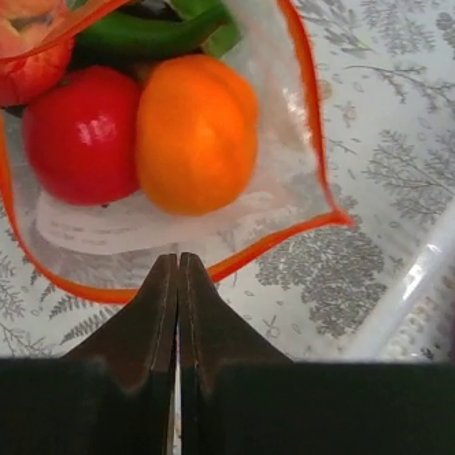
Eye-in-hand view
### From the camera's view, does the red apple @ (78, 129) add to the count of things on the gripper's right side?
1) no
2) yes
1

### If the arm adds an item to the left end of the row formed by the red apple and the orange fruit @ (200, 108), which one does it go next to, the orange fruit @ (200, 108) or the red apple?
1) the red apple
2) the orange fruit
1

